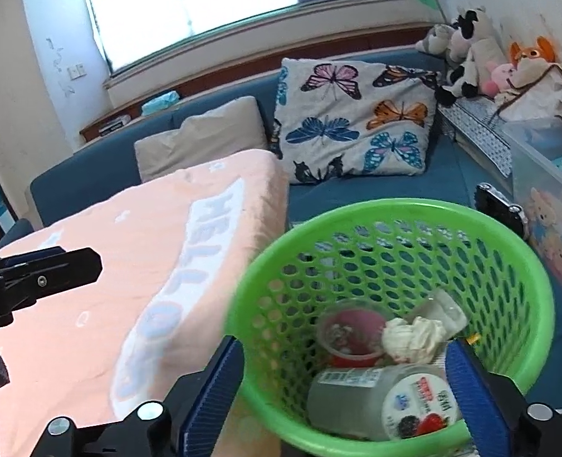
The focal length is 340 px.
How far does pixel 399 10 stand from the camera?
1.622m

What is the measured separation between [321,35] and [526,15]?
125.2 centimetres

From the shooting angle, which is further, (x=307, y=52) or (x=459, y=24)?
(x=307, y=52)

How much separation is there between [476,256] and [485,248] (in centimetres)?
1.7

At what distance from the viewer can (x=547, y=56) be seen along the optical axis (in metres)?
0.662

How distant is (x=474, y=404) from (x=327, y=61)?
50.64 inches

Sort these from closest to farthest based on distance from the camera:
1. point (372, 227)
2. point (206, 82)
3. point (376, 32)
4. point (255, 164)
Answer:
point (372, 227) < point (255, 164) < point (376, 32) < point (206, 82)

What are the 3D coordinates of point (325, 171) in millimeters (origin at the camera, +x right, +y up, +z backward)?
(146, 195, -1152)

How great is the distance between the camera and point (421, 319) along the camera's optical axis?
0.322 metres

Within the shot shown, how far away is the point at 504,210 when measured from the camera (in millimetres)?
647

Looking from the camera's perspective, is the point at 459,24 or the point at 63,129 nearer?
the point at 459,24

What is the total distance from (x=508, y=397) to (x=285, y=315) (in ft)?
0.956

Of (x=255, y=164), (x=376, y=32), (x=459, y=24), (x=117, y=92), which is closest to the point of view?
(x=255, y=164)

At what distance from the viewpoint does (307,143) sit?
118.6 cm

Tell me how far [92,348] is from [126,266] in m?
0.147

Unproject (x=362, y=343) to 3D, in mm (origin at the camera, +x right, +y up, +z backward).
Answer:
(89, -128, -361)

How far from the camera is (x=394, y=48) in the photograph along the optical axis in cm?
129.4

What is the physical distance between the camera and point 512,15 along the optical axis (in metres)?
0.782

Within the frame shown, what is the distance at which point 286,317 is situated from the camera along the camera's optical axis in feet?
1.155

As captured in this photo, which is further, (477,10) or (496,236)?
(477,10)

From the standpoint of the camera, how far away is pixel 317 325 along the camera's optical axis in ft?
1.231

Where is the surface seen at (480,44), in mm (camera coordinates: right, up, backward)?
(637, 644, -896)

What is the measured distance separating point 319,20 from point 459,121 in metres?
1.164
